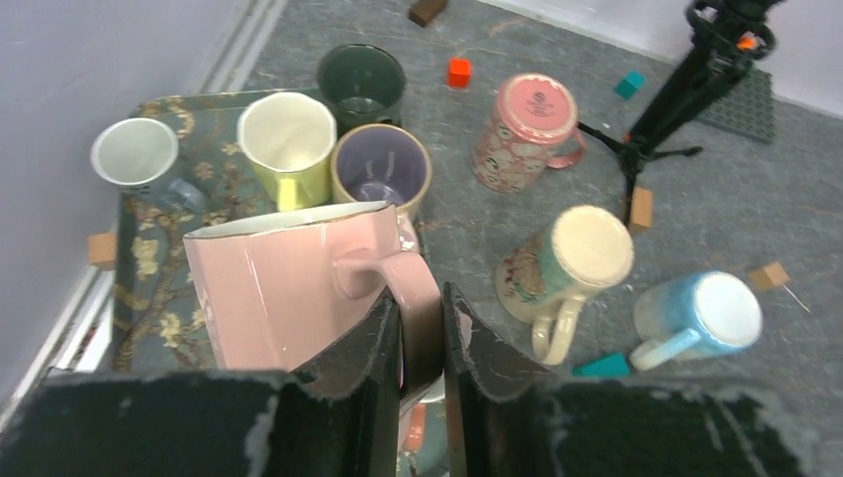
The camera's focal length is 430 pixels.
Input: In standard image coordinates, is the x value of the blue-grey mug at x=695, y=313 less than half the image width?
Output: No.
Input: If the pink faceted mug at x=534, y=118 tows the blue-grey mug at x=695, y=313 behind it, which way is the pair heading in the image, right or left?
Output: Left.
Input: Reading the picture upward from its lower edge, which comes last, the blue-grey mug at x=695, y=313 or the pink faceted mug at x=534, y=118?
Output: The pink faceted mug.
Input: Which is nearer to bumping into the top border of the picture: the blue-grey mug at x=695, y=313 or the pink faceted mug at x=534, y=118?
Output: The pink faceted mug.
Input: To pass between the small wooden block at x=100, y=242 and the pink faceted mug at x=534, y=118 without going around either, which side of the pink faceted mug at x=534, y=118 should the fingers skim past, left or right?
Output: Left.
